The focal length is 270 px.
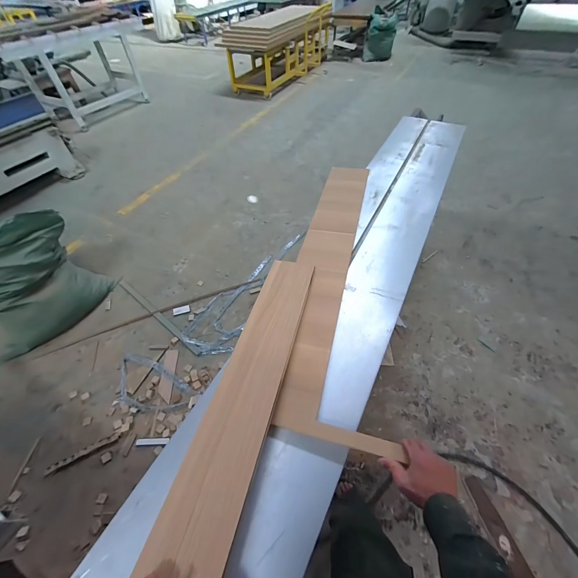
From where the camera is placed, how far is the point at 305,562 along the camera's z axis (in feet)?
1.69

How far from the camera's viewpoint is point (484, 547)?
0.41 meters

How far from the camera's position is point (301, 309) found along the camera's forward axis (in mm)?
798

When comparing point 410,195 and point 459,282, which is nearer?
point 410,195

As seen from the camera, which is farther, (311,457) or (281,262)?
(281,262)

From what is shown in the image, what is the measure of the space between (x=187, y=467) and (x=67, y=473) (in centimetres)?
136.3

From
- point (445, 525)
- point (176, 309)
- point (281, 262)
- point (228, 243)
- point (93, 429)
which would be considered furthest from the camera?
point (228, 243)

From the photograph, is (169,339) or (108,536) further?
(169,339)

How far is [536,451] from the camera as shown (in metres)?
1.37

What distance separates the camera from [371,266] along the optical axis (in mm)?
971

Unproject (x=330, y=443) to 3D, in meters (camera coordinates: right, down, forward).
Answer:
(0.096, 0.358, 0.627)

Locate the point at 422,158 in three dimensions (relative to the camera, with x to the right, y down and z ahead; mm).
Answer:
(739, -725, 1502)

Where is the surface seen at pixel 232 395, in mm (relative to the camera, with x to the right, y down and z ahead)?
(-129, 242, 614)

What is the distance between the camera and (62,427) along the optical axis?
1.53m

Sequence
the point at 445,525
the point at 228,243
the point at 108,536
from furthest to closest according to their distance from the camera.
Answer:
1. the point at 228,243
2. the point at 108,536
3. the point at 445,525

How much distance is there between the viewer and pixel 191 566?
1.436ft

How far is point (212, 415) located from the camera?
58.9 centimetres

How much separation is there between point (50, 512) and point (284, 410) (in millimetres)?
1479

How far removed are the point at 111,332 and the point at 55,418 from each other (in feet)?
1.80

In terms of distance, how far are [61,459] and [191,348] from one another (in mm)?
828

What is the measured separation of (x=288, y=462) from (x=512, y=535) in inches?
51.33

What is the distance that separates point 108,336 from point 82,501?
0.92m

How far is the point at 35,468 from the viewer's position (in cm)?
139.2
